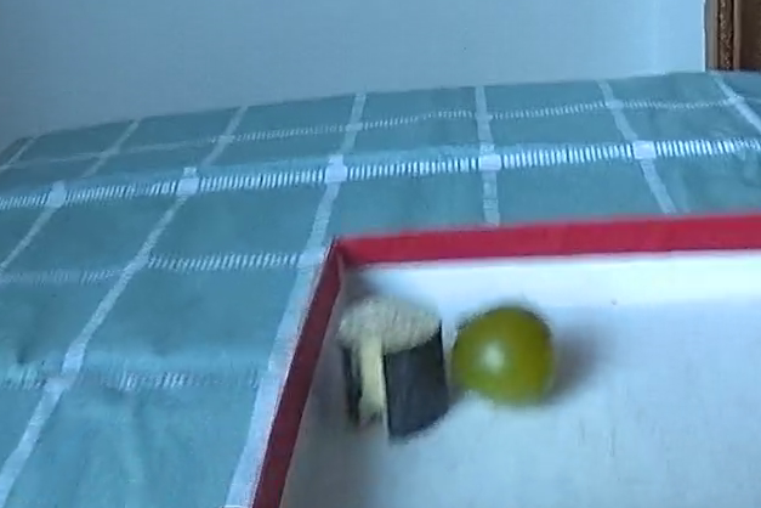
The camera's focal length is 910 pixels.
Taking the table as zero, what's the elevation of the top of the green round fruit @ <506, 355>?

approx. 0.034 metres

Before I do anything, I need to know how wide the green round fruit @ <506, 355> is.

approx. 0.033 metres

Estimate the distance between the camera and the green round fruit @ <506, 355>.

approx. 0.285 metres

